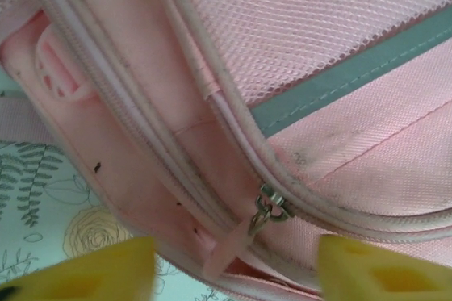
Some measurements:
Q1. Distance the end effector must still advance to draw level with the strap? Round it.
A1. around 4 inches

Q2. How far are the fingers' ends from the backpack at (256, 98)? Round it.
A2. around 2 inches

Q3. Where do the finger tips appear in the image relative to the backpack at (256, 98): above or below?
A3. below

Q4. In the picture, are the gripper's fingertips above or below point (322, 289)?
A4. above

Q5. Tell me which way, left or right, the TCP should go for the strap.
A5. left

